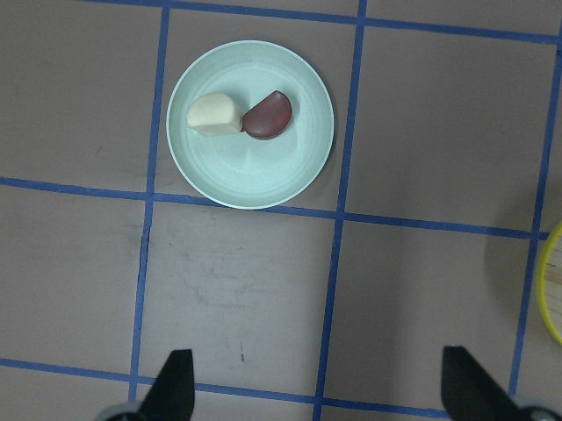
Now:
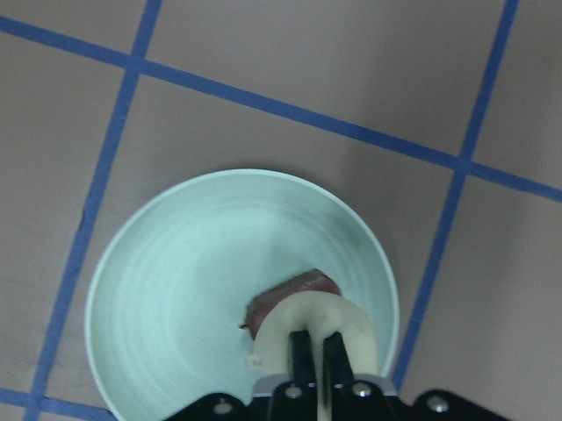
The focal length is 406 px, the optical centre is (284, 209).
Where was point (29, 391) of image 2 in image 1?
[145, 191]
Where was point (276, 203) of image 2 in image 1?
[255, 62]
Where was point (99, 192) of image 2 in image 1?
[161, 76]
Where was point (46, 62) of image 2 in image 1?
[122, 13]
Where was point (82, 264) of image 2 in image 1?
[160, 117]
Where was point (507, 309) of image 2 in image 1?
[405, 101]
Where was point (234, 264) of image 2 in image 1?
[239, 101]
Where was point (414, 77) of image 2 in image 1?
out of view
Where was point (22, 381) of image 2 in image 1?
[140, 185]
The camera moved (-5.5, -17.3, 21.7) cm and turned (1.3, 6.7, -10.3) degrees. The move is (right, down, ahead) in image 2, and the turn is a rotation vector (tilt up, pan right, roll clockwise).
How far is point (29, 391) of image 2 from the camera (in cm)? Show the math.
Match in image 1: (145, 191)
Lens distortion: small
Corrected for the turn = (145, 191) rotated by (-1.3, -6.7, 10.3) degrees = (95, 169)
Parallax in y = 169 − 391 = -222 px
Pixels from centre = 169 − 209 = -40 px
Depth = (focal length × move down − pixels from centre × move ahead) ÷ parallax = (406 × (-17.3) − (-40) × 21.7) ÷ (-222) = (-7023.8 − (-868)) ÷ (-222) = -6155.8 ÷ (-222) = 27.7 cm
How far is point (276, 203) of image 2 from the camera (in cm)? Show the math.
Match in image 1: (255, 62)
Lens distortion: small
Corrected for the turn = (255, 62) rotated by (-1.3, -6.7, 10.3) degrees = (234, 64)
Parallax in y = 64 − 203 = -139 px
Pixels from centre = 64 − 209 = -145 px
Depth = (focal length × move down − pixels from centre × move ahead) ÷ parallax = (406 × (-17.3) − (-145) × 21.7) ÷ (-139) = (-7023.8 − (-3146.5)) ÷ (-139) = -3877.3 ÷ (-139) = 27.9 cm
